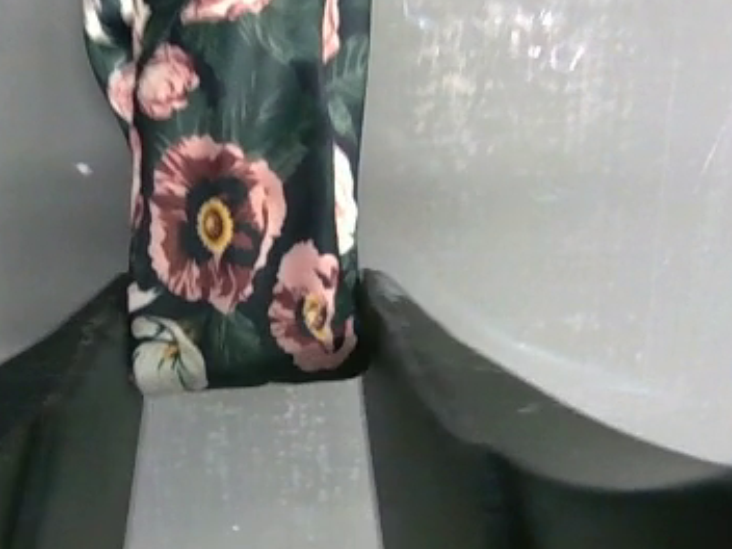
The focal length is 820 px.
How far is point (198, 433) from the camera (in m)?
0.17
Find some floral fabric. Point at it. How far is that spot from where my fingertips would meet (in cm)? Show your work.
Where the fingertips would meet: at (250, 293), depth ≈ 14.9 cm
Floral fabric: at (227, 32), depth ≈ 12.3 cm
Ahead = object depth − fingertip depth = 12.3 − 14.9 = -2.6 cm
Right of the fingertips ≈ -0.4 cm
Down from the fingertips ≈ -4.3 cm
Straight-line distance = √(ahead² + right² + down²) = √((-2.6)² + (-0.4)² + (-4.3)²) = 5.0 cm
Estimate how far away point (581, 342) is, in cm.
16.0
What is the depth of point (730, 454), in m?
0.17
